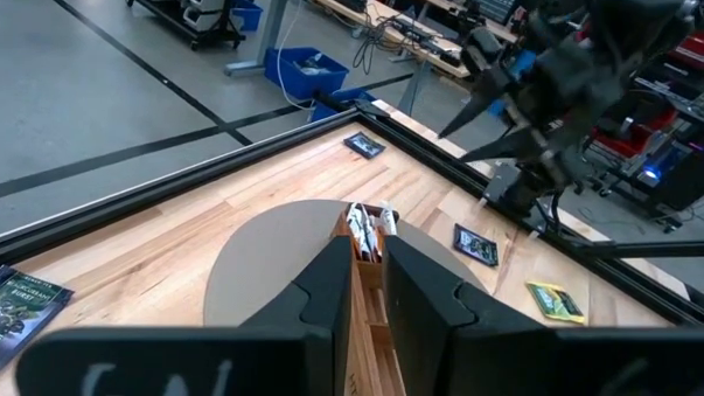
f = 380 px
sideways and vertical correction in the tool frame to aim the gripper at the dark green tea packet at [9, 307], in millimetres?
It's 274 mm left and 139 mm down.
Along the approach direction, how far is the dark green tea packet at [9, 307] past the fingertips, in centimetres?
Around 15.6 cm to go.
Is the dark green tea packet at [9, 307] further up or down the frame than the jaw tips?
In the frame, the dark green tea packet at [9, 307] appears further down.
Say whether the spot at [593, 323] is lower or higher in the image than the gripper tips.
The spot at [593, 323] is lower in the image.
